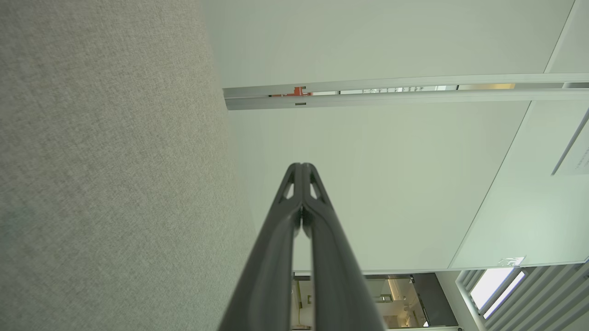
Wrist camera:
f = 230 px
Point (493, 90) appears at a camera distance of sixty-five centimetres.
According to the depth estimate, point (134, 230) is eighteen centimetres from the camera.
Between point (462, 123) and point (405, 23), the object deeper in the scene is point (462, 123).
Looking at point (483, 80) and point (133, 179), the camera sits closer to point (133, 179).
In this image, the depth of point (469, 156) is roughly seventy-nine centimetres.
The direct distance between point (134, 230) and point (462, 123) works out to eighty-nine centimetres.
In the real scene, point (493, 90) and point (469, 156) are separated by twenty-four centimetres, point to point.
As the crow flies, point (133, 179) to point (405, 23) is sixty-nine centimetres.
